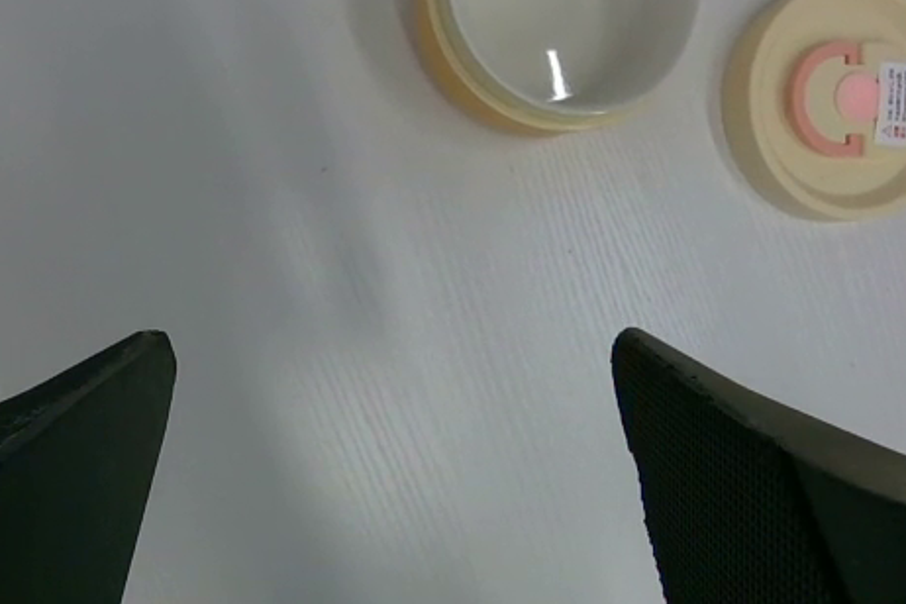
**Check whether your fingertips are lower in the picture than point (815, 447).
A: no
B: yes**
A

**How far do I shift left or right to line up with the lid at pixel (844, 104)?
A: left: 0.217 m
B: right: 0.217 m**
B

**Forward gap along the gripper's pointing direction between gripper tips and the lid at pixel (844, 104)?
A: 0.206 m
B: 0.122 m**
A

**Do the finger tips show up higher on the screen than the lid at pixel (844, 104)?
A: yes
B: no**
B

